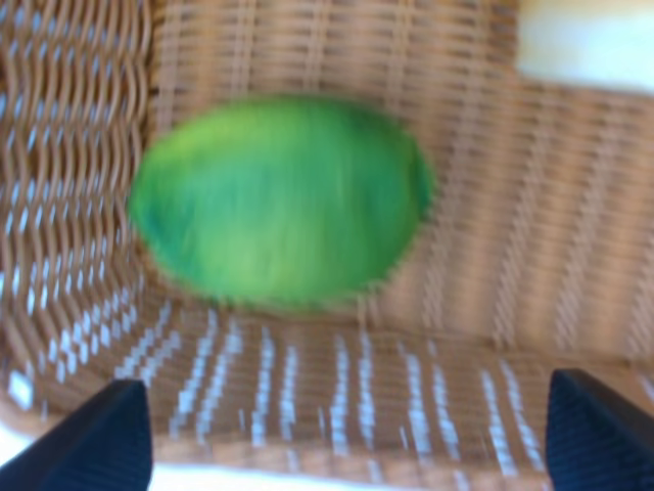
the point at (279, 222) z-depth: 16.5 cm.
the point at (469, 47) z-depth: 20.2 cm.
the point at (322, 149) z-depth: 16.4 cm.
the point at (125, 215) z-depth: 21.2 cm.
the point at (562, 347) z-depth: 22.4 cm.
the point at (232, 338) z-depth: 21.7 cm.
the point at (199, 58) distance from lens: 20.7 cm.
